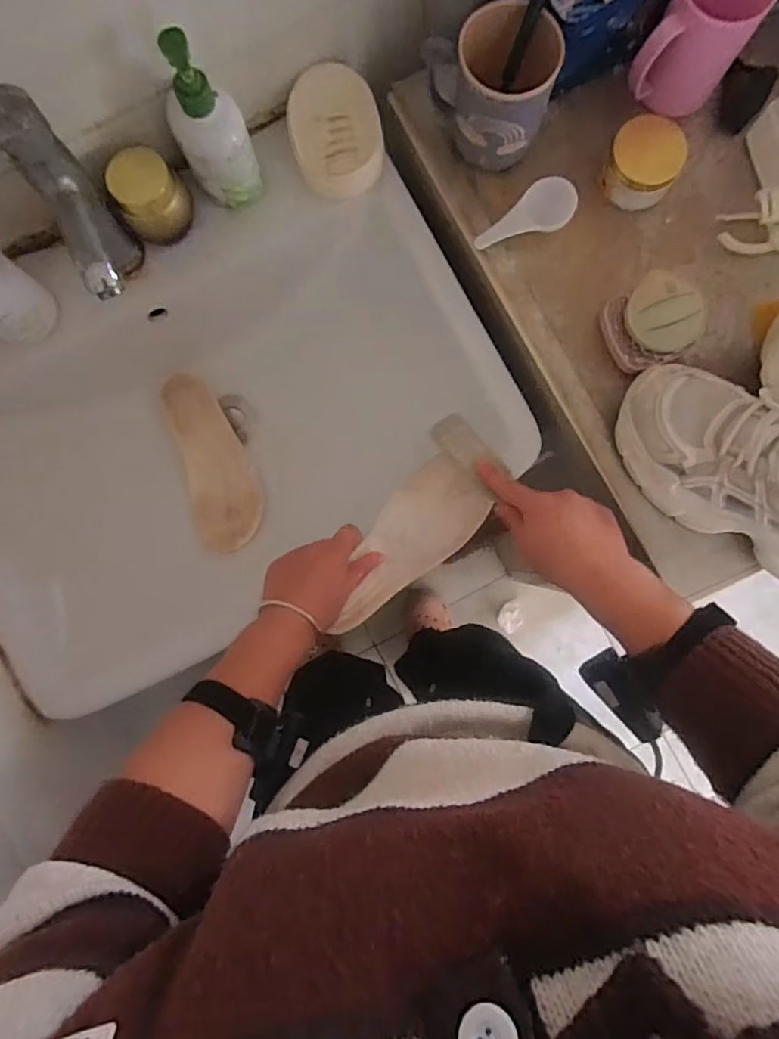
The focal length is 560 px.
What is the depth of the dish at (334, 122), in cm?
56.6
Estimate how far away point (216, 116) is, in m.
0.471
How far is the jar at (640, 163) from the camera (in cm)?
53.6
